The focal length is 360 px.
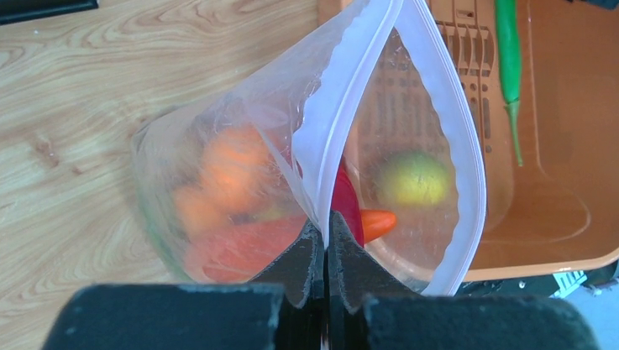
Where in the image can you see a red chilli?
(345,202)

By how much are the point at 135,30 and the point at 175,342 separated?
16.51 inches

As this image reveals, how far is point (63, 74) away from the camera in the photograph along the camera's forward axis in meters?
0.36

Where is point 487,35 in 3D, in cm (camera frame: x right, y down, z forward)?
(22.5, -17.7, 44.4)

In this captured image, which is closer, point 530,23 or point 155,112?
point 155,112

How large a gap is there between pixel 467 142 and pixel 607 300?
0.51 metres

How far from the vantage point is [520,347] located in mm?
30

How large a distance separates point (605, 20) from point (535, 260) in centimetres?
24.7

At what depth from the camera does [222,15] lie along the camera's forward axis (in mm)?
400

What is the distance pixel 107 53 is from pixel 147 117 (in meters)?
0.07

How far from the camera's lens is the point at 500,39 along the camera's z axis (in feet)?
1.44

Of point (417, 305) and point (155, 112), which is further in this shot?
point (155, 112)

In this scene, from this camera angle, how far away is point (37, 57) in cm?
36.1

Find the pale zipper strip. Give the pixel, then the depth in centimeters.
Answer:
(443,89), 14.9 centimeters

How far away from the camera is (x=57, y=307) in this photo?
1.145ft

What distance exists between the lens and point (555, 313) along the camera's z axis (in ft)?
0.11

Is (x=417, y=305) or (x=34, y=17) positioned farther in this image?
(x=34, y=17)

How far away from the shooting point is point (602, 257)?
0.909ft

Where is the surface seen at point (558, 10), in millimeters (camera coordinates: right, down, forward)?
(273, -180, 378)

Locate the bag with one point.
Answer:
(219,139)
